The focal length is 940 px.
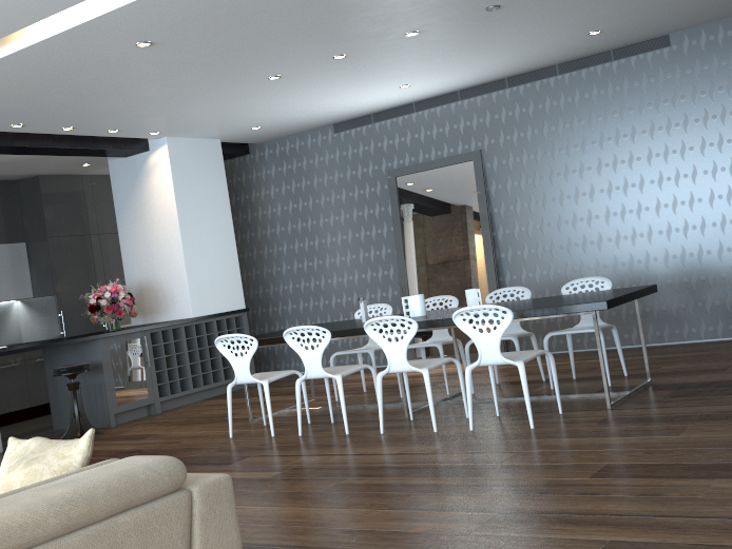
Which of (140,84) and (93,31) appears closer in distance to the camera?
(93,31)

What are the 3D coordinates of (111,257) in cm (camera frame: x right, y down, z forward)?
(-343, -23, 1241)

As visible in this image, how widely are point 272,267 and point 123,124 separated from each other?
10.8ft

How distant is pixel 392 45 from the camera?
7.82 m

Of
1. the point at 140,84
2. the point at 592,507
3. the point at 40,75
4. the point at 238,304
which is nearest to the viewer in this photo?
the point at 592,507

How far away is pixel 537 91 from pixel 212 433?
4958 millimetres

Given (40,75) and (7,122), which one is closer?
(40,75)

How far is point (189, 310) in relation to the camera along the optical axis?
1038 cm

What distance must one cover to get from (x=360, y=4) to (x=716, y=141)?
429cm

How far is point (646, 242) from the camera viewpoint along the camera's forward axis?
31.1 feet

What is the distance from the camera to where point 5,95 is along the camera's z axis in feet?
24.0

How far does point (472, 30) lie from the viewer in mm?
7725

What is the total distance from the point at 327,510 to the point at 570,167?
19.8 feet

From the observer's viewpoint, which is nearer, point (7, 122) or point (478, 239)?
point (7, 122)

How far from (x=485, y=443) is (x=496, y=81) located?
5.35 meters

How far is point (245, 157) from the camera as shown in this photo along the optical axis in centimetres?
1209

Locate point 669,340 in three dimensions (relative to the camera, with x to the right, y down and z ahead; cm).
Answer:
(298, 65, 946)

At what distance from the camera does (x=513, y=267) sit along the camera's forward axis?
33.6 feet

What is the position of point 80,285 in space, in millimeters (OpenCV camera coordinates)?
(-3696, 139, 11916)

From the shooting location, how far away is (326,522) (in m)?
4.52

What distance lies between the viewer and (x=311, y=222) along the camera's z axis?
38.1 ft

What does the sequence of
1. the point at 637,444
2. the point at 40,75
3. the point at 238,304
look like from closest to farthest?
the point at 637,444 → the point at 40,75 → the point at 238,304

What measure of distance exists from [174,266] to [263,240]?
1.83 meters
